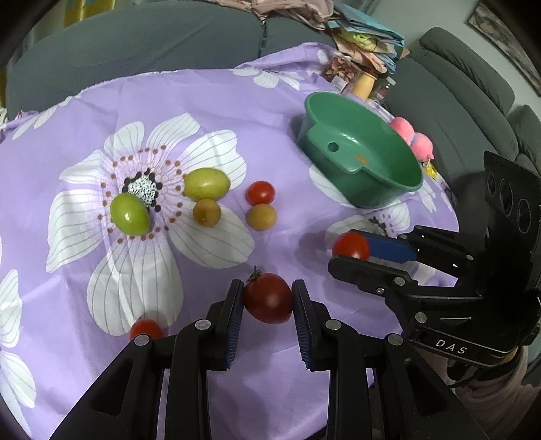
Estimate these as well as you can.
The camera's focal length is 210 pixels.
1. From this vantage point, how far off is the spot at pixel <339, 106>, in cm? Roughly is fine. Digits only.
30
2. In this image, which is closer: the spot at pixel <305, 160> or the spot at pixel <241, 395>?
spot at pixel <241, 395>
3. Which object, the spot at pixel <178, 322> or the spot at pixel <261, 306>, has more distance to the camera?
spot at pixel <178, 322>
4. What's the camera's distance to the spot at pixel <345, 196>, in cm? Roughly is fine. Digits only.
24
5. How distant is the spot at pixel <261, 306> from the spot at pixel <178, 322>, in cm? Roughly is fine. Digits only.
9
6. How far is the spot at pixel <305, 309> from where the picture was taken, in cm? Roughly is fine. Digits only.
9
